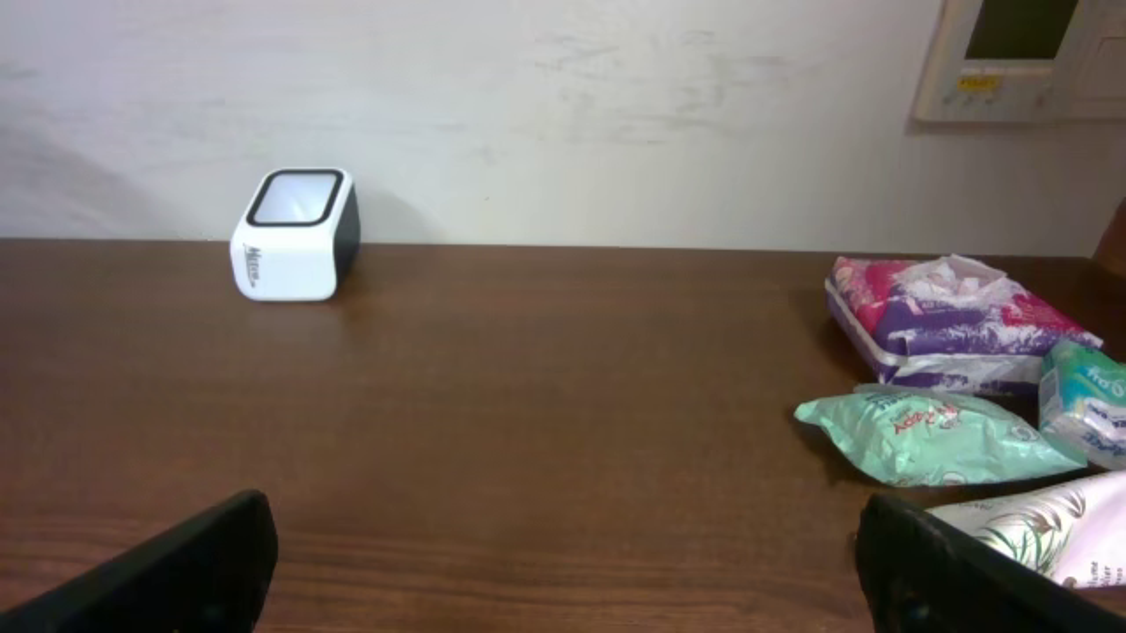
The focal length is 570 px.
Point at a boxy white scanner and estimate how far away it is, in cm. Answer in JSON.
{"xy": [294, 243], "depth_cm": 49.4}
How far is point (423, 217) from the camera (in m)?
0.624
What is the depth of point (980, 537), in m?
0.240
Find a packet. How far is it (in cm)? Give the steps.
Location: (924, 438)
Opposite edges: (934, 485), (945, 394)
Size in the image = sqrt((945 - 934)^2 + (485 - 394)^2) = 92 px
Actual size ≈ 5.2 cm
Depth = focal length * actual size / size in the image = 570 * 5.2 / 92 = 32.2 cm
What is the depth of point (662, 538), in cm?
29.7
